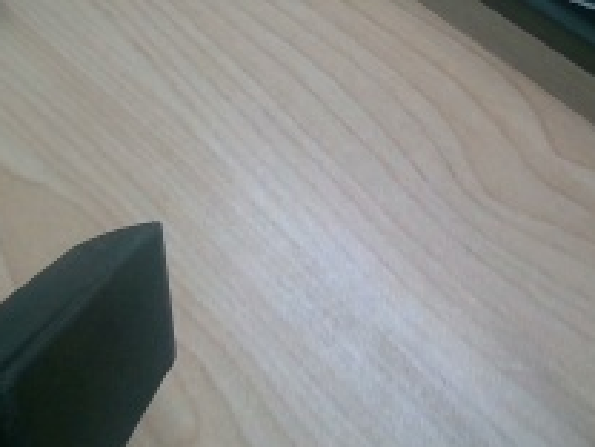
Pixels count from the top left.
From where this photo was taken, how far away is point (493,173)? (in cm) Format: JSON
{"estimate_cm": 14.8}

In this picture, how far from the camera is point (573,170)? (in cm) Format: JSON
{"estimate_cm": 14.6}

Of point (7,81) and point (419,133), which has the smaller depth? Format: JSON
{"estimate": "point (419,133)"}

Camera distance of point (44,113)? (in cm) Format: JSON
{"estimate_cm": 17.7}

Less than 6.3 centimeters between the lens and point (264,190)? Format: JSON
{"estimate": false}

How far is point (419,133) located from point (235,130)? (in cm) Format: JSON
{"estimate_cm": 4.8}

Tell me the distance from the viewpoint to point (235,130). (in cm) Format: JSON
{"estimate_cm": 16.6}

